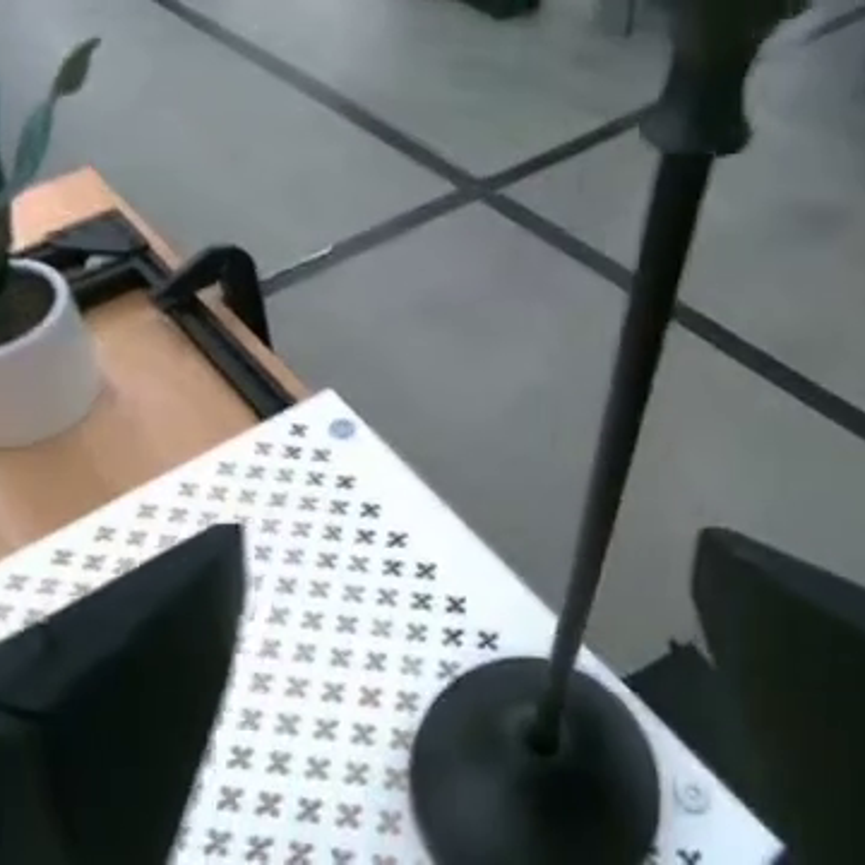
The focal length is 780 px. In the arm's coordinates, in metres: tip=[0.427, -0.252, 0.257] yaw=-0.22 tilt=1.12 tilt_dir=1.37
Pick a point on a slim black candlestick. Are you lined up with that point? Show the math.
Slim black candlestick: at (534, 777)
Spot straight below the gripper: (459, 835)
Offset right in the image ≈ 0.019 m
Offset up in the image ≈ 0.010 m
Image right, in the arm's axes = (cos(yaw), sin(yaw)) = (cos(-0.22), sin(-0.22)) = (0.976, -0.218)
Image up, in the arm's axes = (-sin(yaw), cos(yaw)) = (0.218, 0.976)
Move = offset right · image right + offset up · image up = 0.019 · (0.976, -0.218) + 0.010 · (0.218, 0.976) = (0.021, 0.006) m
New position = tip + move = (0.427, -0.252) + (0.021, 0.006) = (0.448, -0.246) m
Length of the move = √(0.021² + 0.006²) = 0.022 m
Lined up (within 0.02 m)? 0.022 ≥ 0.02, so no
